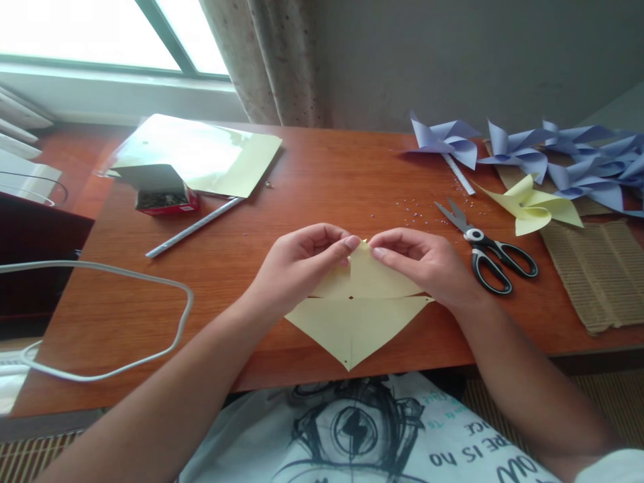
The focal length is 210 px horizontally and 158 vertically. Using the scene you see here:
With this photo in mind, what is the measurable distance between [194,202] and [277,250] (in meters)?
0.182

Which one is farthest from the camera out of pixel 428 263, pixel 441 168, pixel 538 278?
pixel 441 168

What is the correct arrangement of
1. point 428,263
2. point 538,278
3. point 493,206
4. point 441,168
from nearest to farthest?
point 428,263, point 538,278, point 493,206, point 441,168

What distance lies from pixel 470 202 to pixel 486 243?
9.8 cm

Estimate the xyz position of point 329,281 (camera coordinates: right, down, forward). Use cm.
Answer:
(1.0, 6.1, 24.7)

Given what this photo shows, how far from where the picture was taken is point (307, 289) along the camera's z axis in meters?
0.186

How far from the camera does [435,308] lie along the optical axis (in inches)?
10.31

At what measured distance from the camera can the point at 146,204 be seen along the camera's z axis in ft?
1.004

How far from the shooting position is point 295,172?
34.0 cm

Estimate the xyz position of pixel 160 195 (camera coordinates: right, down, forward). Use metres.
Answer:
(-0.201, -0.079, 0.313)

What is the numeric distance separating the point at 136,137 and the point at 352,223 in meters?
0.342

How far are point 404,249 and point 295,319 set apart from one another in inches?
6.52

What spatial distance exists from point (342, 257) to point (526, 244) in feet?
1.033

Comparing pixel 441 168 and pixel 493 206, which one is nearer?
pixel 493 206

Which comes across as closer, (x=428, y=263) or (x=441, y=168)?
(x=428, y=263)

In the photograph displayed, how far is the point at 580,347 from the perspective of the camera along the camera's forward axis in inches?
9.03

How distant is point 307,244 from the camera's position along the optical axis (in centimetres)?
20.8

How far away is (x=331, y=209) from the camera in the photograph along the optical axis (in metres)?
0.315

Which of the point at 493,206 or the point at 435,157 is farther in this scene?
the point at 435,157

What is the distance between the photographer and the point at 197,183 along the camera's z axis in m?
0.323

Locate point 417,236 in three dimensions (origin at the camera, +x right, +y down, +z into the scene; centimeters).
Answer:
(9.6, -0.7, 19.9)

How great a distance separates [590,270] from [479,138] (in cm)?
36.0

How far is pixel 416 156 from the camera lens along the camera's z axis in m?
0.348
